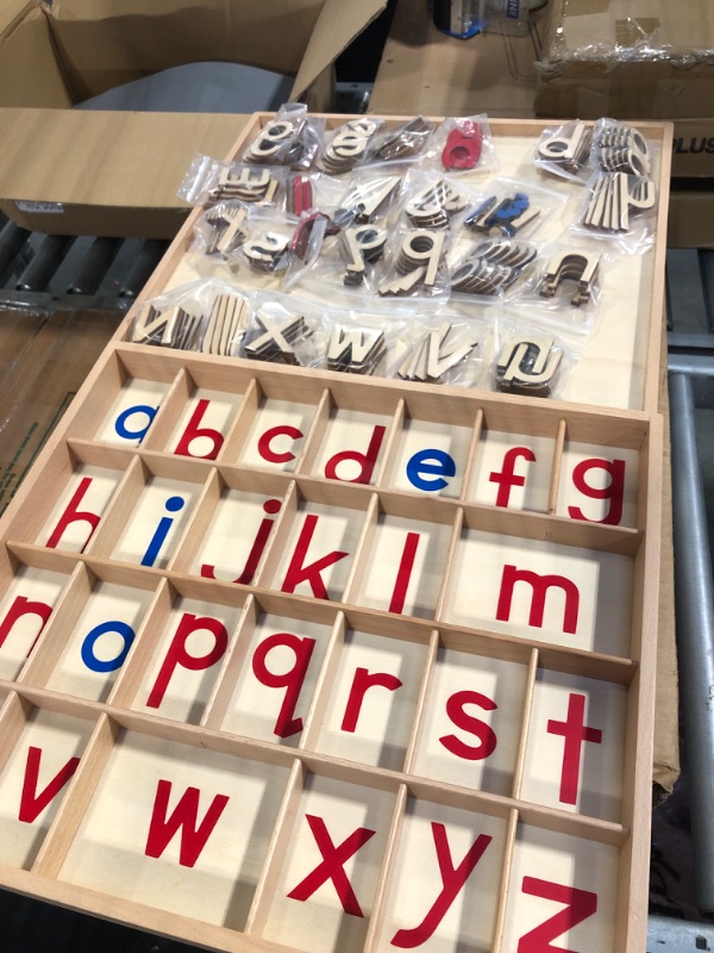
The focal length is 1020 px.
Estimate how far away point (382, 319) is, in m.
0.72
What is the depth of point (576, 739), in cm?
54.6
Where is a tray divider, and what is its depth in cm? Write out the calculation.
Pixel: (76, 798)
Opposite edges: (42, 876), (112, 718)
Apparent size = √((112 − 42)² + (876 − 718)²) = 173 px
True size ≈ 9.0 cm
Distance = focal length × true size ÷ apparent size = 1020 × 9.0 ÷ 173 = 53.1 cm
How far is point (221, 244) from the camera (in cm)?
78.5
